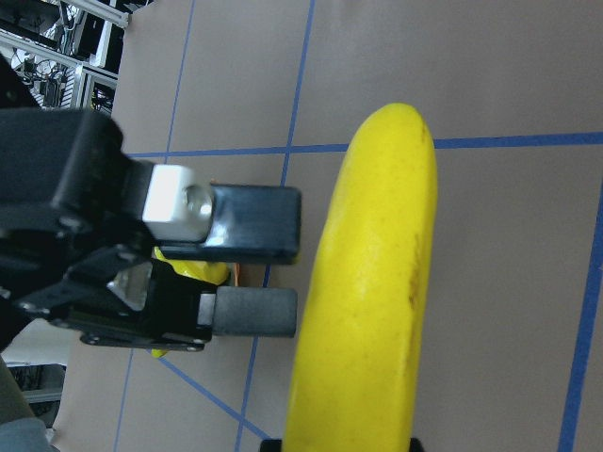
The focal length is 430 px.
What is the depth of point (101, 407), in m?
1.011
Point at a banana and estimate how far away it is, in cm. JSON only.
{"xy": [359, 347], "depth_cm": 13.3}
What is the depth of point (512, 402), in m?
0.372
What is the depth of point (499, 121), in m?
0.413
